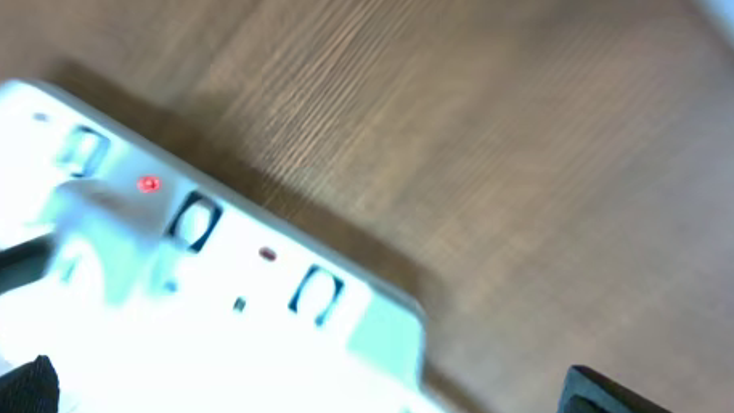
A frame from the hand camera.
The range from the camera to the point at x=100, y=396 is 0.24 metres.
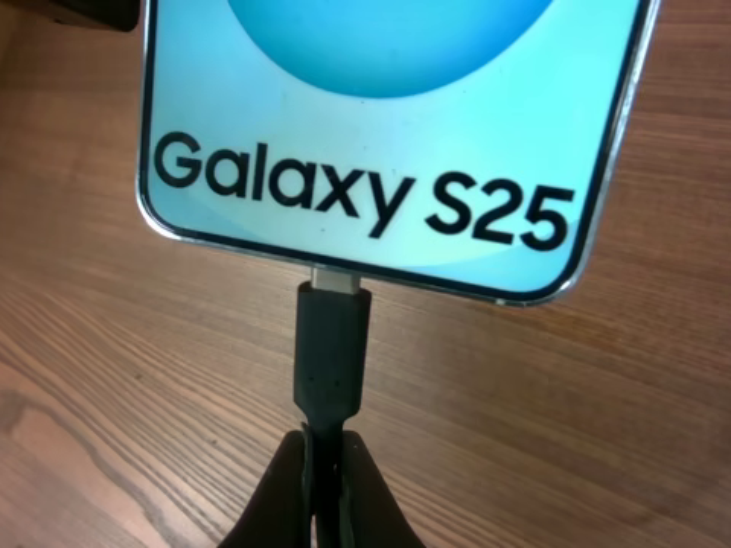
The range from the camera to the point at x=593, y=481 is 0.30 metres.
